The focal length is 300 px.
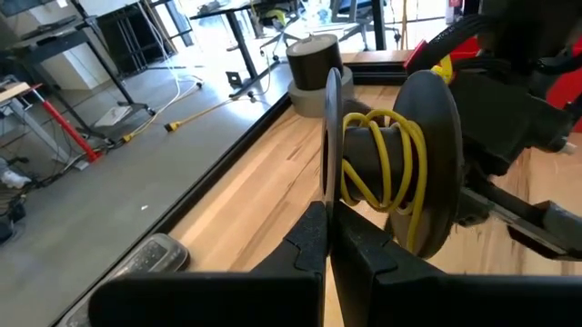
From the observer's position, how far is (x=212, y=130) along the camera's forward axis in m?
2.381

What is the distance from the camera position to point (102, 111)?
309.4 cm

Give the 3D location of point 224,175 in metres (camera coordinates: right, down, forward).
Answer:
(-0.126, 0.017, 0.533)

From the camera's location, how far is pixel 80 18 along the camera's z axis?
2.425 m

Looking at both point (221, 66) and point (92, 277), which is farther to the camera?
point (221, 66)

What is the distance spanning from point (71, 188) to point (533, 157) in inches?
110.36

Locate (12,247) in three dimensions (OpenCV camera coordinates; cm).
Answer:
(-182.9, 52.8, 189.3)

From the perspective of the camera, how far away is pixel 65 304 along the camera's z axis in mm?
1408

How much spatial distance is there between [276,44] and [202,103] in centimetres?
108.2

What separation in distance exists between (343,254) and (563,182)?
402 millimetres

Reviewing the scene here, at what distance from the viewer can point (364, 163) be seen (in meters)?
0.116

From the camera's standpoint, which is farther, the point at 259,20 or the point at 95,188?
the point at 259,20

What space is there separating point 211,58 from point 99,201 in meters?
2.367

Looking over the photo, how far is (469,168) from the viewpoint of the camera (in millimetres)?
181

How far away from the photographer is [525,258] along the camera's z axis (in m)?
0.289

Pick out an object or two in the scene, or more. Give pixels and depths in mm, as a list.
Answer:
- dark spool (436, 136): 108 mm

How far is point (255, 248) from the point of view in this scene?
1.278 feet

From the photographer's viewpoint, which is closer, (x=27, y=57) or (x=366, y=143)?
(x=366, y=143)
